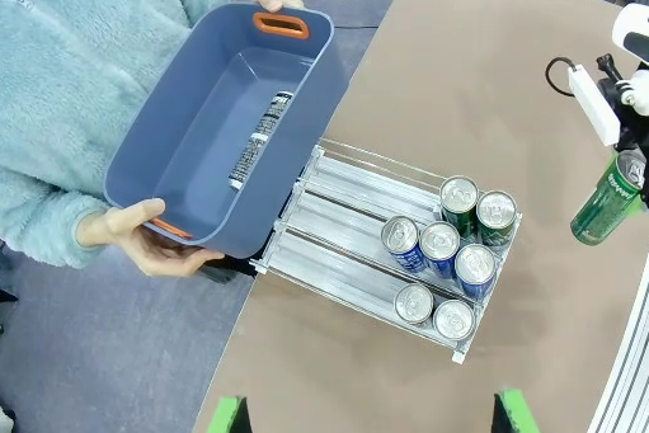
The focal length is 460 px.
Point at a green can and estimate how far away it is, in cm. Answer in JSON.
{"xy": [601, 215], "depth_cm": 47.6}
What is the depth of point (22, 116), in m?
0.44
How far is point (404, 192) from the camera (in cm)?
74.4
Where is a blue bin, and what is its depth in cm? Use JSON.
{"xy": [245, 53], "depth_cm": 61.7}
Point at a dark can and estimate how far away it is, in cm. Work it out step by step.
Location: (440, 243)
Edge pixels: (422, 250), (457, 250)
Size in pixels = 457 - 422 = 35 px
Physical size ≈ 4.4 cm
Distance from the camera = focal length × physical size / size in pixels = 460 × 4.4 / 35 = 57.8 cm
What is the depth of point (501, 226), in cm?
55.8
